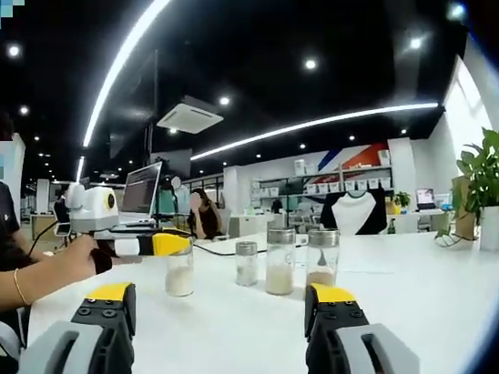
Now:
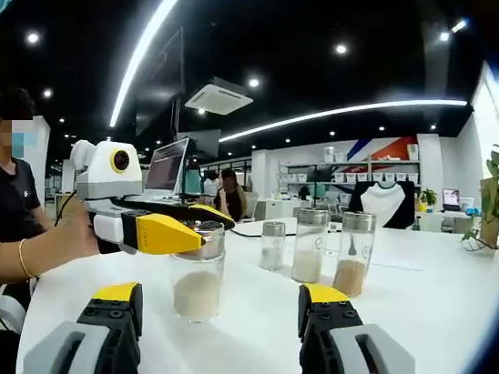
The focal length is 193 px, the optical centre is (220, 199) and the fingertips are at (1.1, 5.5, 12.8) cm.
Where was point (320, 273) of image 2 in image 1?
[292, 285]
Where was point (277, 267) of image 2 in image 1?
[252, 283]
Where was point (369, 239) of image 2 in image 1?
[334, 252]
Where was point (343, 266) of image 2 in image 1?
[312, 277]
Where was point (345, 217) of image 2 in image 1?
[310, 235]
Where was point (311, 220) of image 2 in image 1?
[279, 239]
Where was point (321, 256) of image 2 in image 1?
[292, 269]
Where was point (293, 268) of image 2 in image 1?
[266, 283]
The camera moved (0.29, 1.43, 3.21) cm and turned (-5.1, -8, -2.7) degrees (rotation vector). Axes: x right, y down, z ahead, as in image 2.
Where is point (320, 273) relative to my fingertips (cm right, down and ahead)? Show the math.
In image 1: (292, 285)
Lens distortion: too large to triangulate
Estimated depth ≈ 27.7 cm
Right of the camera ≈ 16.9 cm
Down from the camera ≈ 12.5 cm
From the fingertips = (right, down, depth) - fingertips = (16.9, 12.5, 27.7) - (1.1, 5.5, 12.8) = (15.8, 7.0, 14.9) cm
Would the fingertips close on that exact spot? no
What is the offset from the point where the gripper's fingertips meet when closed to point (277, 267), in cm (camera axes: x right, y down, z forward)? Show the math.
In image 1: (252, 283)
Lens distortion: small
Without the rotation = (252, 283) rotated by (5.1, 8, 2.7) degrees = (275, 268)
Parallax in x = 275 - 277 = -2 px, too small to triangulate
Estimated depth ≈ 34.2 cm
Right of the camera ≈ 11.0 cm
Down from the camera ≈ 13.1 cm
From the fingertips = (right, down, depth) - fingertips = (11.0, 13.1, 34.2) - (1.1, 5.5, 12.8) = (9.9, 7.6, 21.4) cm
Would the fingertips close on that exact spot? no
